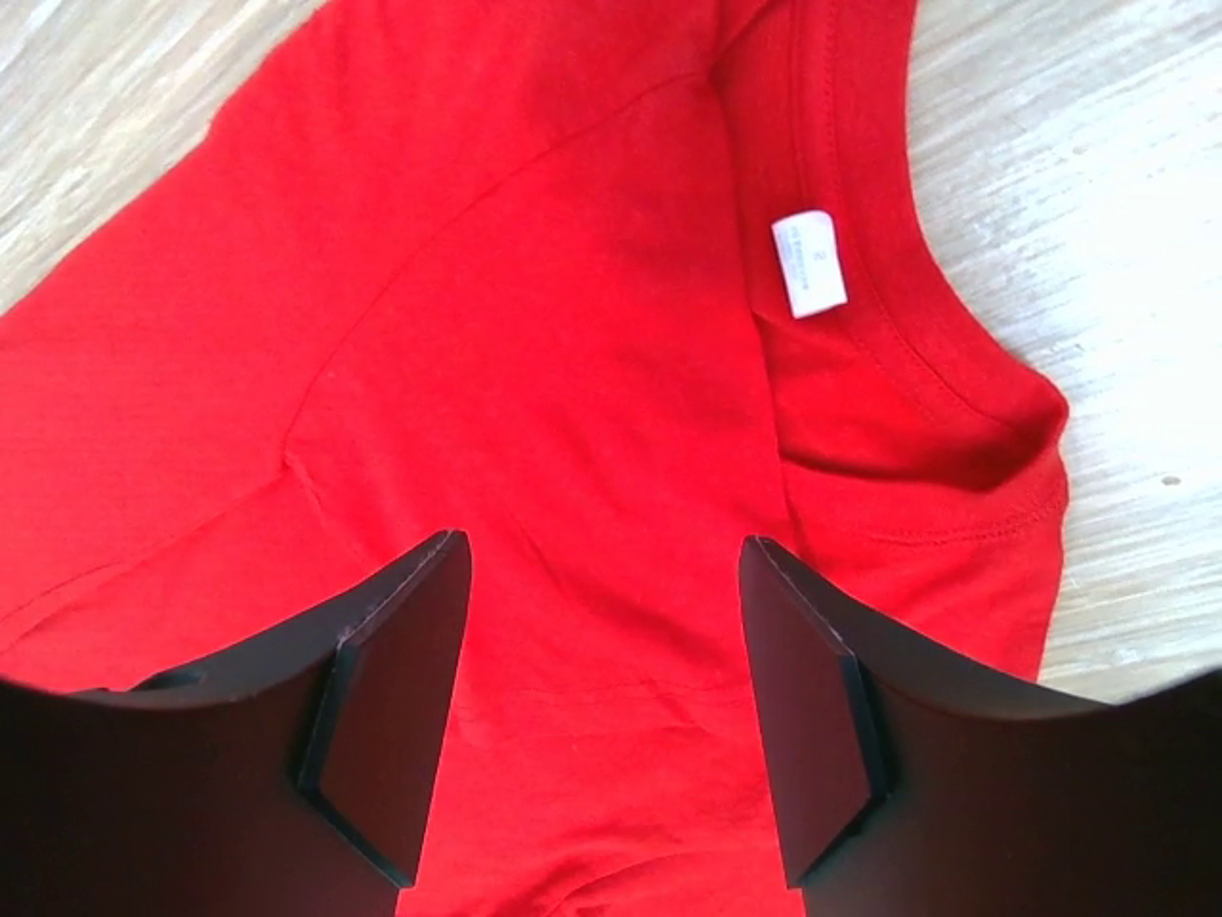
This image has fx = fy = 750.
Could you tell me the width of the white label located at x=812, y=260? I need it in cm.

1.4 cm.

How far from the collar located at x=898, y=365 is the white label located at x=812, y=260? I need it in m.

0.037 m.

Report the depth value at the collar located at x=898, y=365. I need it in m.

0.202 m.

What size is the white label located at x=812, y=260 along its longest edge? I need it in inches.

1.0 in.

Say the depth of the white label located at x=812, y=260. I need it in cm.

19.4 cm.

